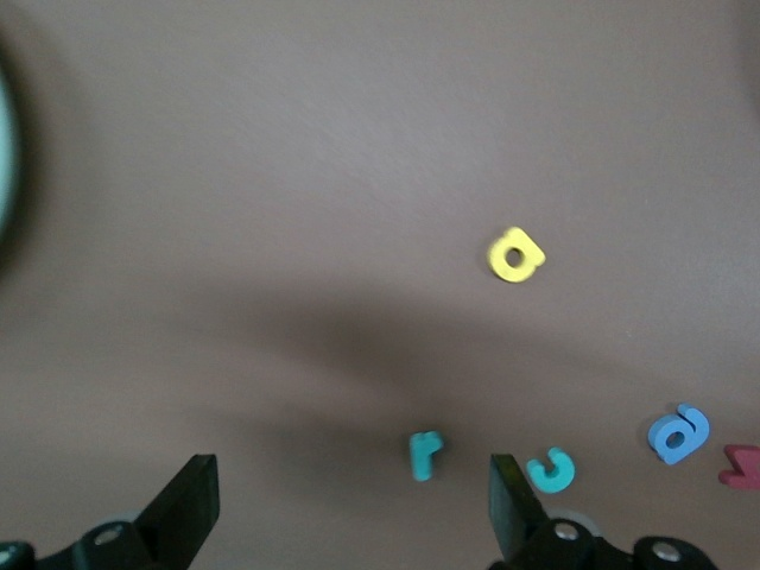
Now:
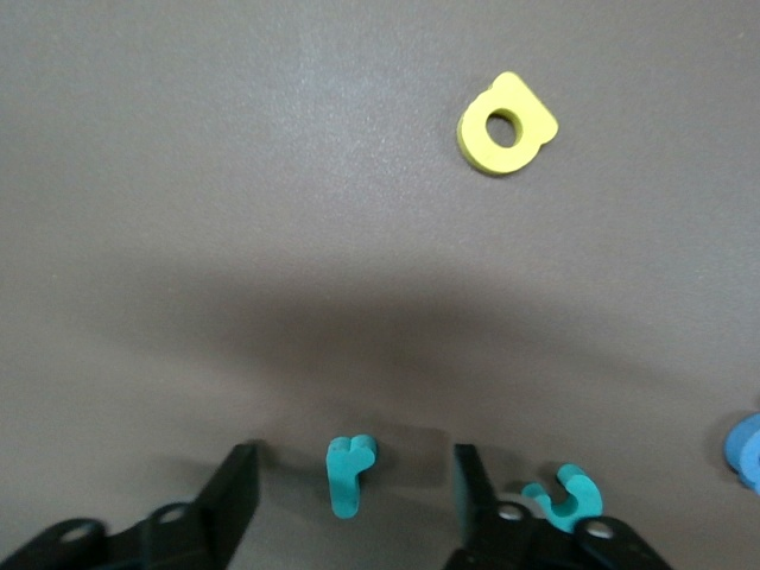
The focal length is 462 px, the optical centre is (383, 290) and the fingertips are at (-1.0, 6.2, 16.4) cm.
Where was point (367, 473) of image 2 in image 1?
[434, 454]
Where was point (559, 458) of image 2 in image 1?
[549, 444]
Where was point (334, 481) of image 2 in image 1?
[415, 458]
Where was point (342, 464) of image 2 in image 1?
[420, 448]
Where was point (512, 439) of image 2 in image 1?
[522, 433]
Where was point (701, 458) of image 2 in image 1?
[634, 442]
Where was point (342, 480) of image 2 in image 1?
[420, 458]
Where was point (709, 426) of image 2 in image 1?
[639, 423]
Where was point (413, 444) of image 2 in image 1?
[462, 435]
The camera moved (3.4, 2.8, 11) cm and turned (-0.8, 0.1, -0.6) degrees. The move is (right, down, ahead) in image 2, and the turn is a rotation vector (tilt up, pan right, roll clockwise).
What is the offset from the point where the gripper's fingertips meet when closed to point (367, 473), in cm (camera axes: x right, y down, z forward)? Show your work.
In image 1: (434, 454)
Lens distortion: small
Corrected for the turn = (434, 454) rotated by (0.8, -0.1, 0.6) degrees = (431, 447)
Shift in x = 431 - 367 = 64 px
Pixels from centre = 431 - 383 = 48 px
Depth = (focal length * move right - pixels from centre * move ahead) / shift = (462 * 3.4 - 48 * 11) / 64 = (1570.8 - 528) / 64 = 1042.8 / 64 = 16.3 cm
Right of the camera = (x - centre x) * depth / focal length = (367 - 383) * 16.3 / 462 = -0.6 cm
Down from the camera = (y - centre y) * depth / focal length = (473 - 290) * 16.3 / 462 = 6.5 cm
Offset = (right, down, depth) - fingertips = (-0.6, 6.5, 16.3) - (-1.0, 6.2, 16.4) = (0.4, 0.3, -0.1) cm
Between the fingers? yes
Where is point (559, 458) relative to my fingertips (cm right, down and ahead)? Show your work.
In image 1: (549, 444)
Lens distortion: small
Corrected for the turn = (549, 444) rotated by (0.8, -0.1, 0.6) degrees = (546, 438)
Shift in y = 438 - 458 = -20 px
Pixels from centre = 438 - 290 = 148 px
Depth = (focal length * move down - pixels from centre * move ahead) / shift = (462 * 2.8 - 148 * 11) / (-20) = (1293.6 - 1628) / (-20) = -334.4 / (-20) = 16.7 cm
Right of the camera = (x - centre x) * depth / focal length = (559 - 383) * 16.7 / 462 = 6.4 cm
Down from the camera = (y - centre y) * depth / focal length = (458 - 290) * 16.7 / 462 = 6.1 cm
Offset = (right, down, depth) - fingertips = (6.4, 6.1, 16.7) - (-1.0, 6.2, 16.4) = (7.4, -0.1, 0.3) cm
Between the fingers? no
